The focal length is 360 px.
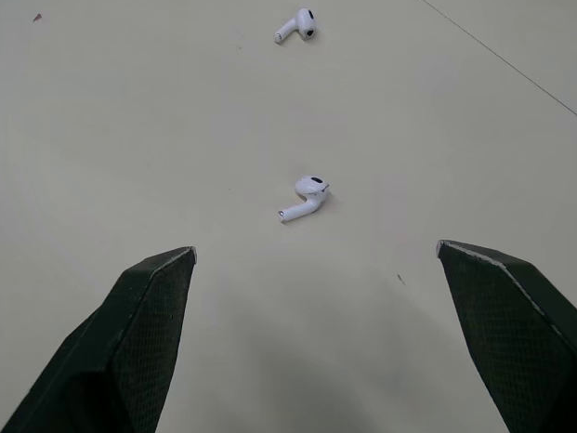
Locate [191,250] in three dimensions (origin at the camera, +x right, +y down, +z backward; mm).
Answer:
(-27, 10, -103)

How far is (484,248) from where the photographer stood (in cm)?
8.8

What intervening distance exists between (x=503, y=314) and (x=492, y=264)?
0.41 inches

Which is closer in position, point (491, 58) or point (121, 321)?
point (121, 321)

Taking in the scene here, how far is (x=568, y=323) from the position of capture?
0.196 ft

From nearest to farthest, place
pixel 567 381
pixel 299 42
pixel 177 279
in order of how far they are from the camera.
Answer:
pixel 567 381 → pixel 177 279 → pixel 299 42

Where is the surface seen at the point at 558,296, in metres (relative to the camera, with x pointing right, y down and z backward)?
(0.049, 0.015, -0.065)

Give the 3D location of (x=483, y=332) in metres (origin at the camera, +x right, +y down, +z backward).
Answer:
(0.043, 0.026, -0.079)

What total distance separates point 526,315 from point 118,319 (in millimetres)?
73

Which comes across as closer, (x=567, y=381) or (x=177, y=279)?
(x=567, y=381)

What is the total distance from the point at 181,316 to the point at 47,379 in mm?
38

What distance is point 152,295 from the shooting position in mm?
72

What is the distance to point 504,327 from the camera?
0.071 m

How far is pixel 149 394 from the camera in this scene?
0.069 metres

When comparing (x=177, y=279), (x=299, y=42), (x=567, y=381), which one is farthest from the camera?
(x=299, y=42)

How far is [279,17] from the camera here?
0.243 meters

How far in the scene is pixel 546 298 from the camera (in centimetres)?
6.4

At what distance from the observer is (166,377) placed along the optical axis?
3.11 inches

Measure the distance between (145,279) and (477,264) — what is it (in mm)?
72

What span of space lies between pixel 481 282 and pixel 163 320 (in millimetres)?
70

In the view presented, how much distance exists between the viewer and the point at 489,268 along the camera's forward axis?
77 millimetres
